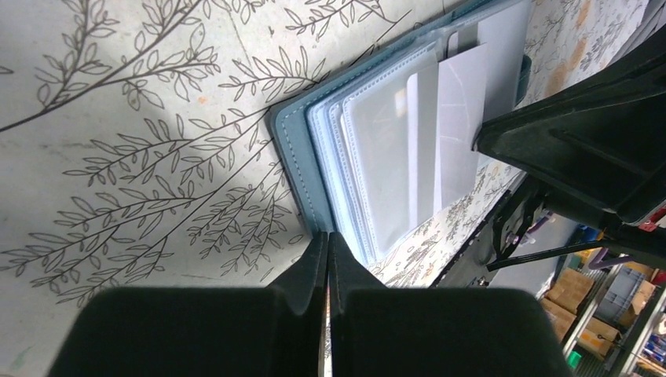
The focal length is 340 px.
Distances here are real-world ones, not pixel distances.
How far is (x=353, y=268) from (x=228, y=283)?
58mm

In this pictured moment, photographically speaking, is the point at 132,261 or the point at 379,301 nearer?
the point at 379,301

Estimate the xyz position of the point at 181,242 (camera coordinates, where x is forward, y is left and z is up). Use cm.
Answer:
(11.0, 5.0, -1.6)

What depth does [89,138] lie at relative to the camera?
82mm

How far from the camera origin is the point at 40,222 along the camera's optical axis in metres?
0.082

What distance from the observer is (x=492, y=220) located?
0.314m

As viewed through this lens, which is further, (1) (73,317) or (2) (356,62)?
(2) (356,62)

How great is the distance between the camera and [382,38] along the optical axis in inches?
5.24

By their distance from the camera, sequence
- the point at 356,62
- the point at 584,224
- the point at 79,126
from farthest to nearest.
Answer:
1. the point at 584,224
2. the point at 356,62
3. the point at 79,126

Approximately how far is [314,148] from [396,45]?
56mm

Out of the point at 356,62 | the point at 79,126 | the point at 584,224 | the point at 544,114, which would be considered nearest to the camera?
the point at 79,126

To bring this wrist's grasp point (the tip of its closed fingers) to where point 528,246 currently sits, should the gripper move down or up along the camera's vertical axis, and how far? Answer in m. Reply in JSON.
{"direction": "down", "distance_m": 0.049}

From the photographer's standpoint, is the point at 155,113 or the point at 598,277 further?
the point at 598,277

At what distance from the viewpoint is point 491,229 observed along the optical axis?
0.323 meters

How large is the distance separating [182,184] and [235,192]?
1.8cm

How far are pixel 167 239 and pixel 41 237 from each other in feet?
0.101

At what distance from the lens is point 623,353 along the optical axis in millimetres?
2949

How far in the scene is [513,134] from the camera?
0.172 metres

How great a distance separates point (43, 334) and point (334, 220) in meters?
0.101

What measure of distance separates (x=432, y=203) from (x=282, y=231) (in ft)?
0.298

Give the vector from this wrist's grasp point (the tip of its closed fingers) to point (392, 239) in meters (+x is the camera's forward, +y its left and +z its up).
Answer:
(0.027, -0.032, -0.006)

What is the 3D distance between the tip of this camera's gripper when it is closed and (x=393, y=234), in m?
0.041

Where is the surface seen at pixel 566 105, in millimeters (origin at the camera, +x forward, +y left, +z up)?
(162, -113, 42)

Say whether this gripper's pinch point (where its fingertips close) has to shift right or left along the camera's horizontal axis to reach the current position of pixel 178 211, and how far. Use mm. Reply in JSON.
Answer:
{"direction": "left", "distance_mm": 47}

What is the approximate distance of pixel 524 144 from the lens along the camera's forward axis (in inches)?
6.87

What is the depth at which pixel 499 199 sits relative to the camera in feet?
1.005

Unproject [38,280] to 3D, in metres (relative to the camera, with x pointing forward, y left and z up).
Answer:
(0.086, 0.077, -0.023)
